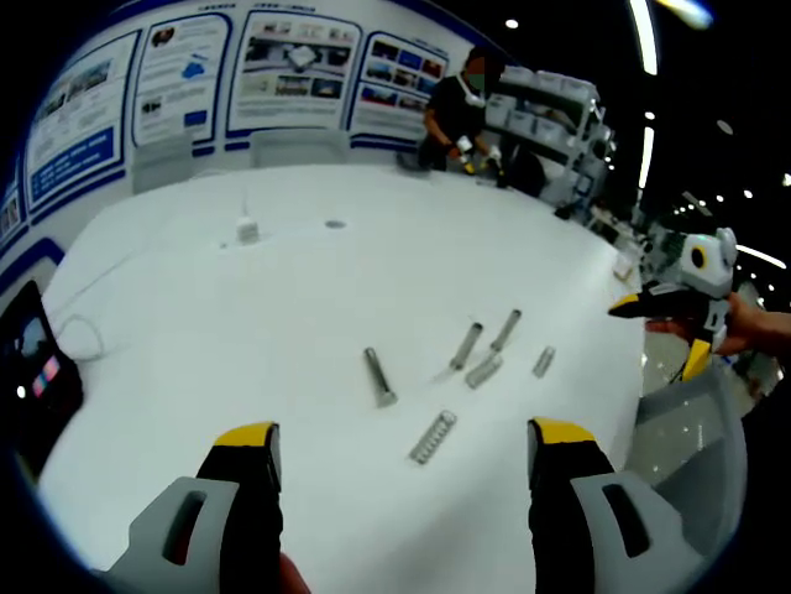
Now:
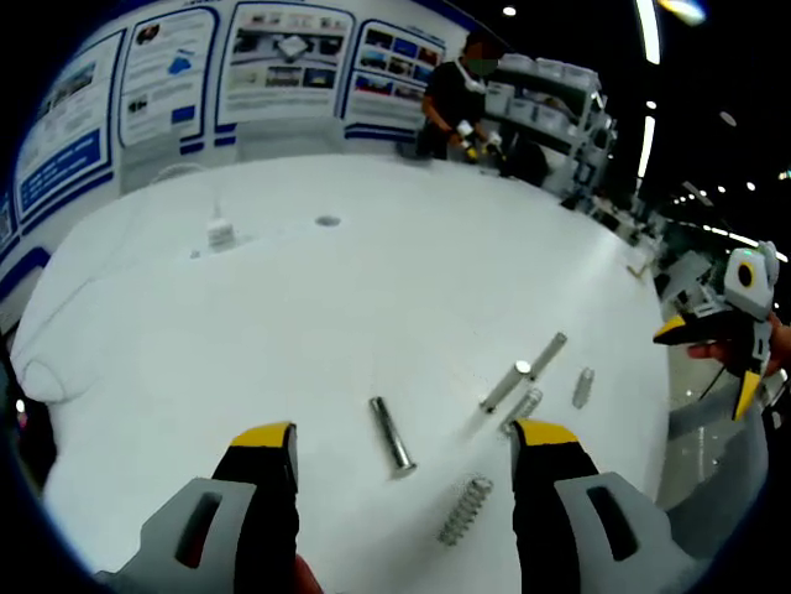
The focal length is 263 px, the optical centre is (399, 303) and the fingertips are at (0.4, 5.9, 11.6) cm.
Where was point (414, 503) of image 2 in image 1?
[393, 425]
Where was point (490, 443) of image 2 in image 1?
[456, 389]
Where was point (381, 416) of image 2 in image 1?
[373, 360]
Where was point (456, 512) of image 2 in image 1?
[426, 439]
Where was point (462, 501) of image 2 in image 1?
[432, 430]
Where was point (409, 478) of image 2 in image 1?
[391, 408]
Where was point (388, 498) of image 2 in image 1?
[373, 421]
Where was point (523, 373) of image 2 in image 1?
[487, 342]
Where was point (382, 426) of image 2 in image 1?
[374, 367]
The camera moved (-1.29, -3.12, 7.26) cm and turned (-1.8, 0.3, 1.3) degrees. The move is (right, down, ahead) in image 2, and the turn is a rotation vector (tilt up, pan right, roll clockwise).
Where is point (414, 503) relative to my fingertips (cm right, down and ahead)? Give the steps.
In image 1: (393, 425)
Lens distortion: too large to triangulate
Depth ≈ 13.2 cm
Right of the camera ≈ 0.9 cm
Down from the camera ≈ 12.7 cm
From the fingertips = (right, down, depth) − fingertips = (0.9, 12.7, 13.2) − (0.4, 5.9, 11.6) = (0.5, 6.8, 1.6) cm
Between the fingers? no
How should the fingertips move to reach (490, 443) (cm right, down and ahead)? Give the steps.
In image 1: (456, 389)
Lens distortion: too large to triangulate
Depth ≈ 17.2 cm
Right of the camera ≈ 6.9 cm
Down from the camera ≈ 10.7 cm
From the fingertips = (right, down, depth) − fingertips = (6.9, 10.7, 17.2) − (0.4, 5.9, 11.6) = (6.5, 4.8, 5.6) cm
Between the fingers? no
